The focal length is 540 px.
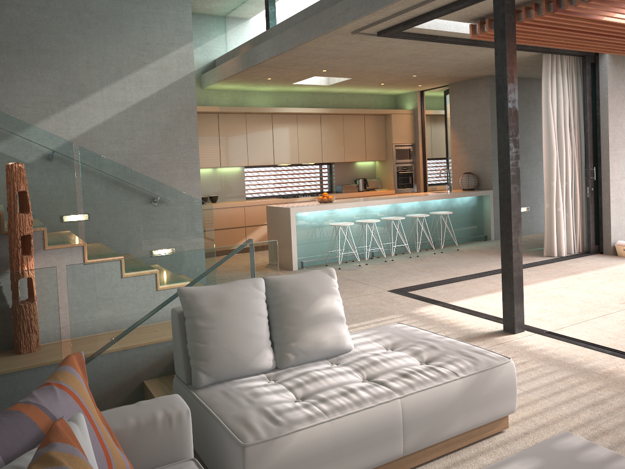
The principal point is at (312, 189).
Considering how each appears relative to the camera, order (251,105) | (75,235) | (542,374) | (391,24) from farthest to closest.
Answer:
1. (251,105)
2. (391,24)
3. (75,235)
4. (542,374)

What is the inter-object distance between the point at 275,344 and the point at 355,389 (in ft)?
1.88

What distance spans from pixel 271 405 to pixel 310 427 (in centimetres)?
25

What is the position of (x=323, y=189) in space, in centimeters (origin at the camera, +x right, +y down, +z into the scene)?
(22, 1, 1120)

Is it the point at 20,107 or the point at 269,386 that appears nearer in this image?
the point at 269,386

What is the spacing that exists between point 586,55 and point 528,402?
245 inches

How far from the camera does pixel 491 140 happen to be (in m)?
9.66

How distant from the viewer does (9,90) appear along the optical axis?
5.89 metres

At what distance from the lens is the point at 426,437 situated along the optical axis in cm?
256

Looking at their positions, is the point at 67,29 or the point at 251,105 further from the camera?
the point at 251,105

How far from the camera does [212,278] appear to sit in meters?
3.47

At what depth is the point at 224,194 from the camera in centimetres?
996

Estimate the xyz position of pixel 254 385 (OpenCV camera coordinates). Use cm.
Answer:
(-29, 98, 270)

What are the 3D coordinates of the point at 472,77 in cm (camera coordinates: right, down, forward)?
(291, -203, 983)

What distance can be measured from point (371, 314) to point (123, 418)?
356 cm

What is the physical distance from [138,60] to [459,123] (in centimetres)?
618

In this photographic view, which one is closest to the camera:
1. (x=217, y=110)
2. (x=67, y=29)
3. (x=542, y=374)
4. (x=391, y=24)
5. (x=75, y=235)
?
(x=542, y=374)

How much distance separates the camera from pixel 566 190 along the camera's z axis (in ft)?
26.0

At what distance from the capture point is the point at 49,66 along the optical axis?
20.0 ft

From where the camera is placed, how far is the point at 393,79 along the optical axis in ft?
31.6

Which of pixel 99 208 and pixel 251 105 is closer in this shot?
pixel 99 208

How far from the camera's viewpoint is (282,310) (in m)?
2.97

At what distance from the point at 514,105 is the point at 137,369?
11.4 feet
